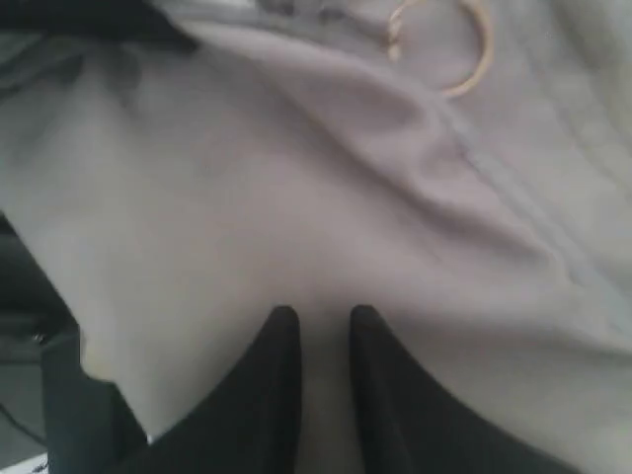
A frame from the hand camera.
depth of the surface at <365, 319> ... 0.108 m
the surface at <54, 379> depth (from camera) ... 0.457 m
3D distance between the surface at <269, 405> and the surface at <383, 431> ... 0.018 m
